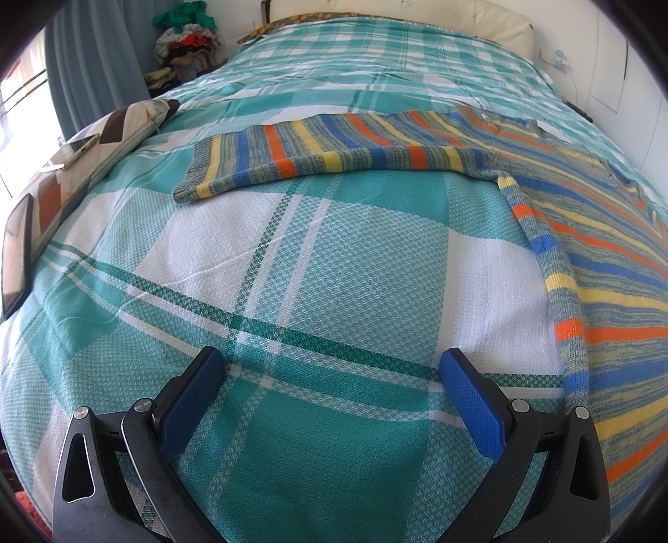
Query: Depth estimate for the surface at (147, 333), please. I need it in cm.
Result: about 9.8 centimeters
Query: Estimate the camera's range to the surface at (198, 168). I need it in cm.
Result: about 17.6 centimeters
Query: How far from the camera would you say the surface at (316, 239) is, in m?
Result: about 0.122 meters
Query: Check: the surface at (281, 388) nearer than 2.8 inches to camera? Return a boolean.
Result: false
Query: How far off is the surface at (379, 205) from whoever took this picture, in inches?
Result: about 5.3 inches
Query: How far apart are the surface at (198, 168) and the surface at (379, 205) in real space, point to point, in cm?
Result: about 14.8 centimeters
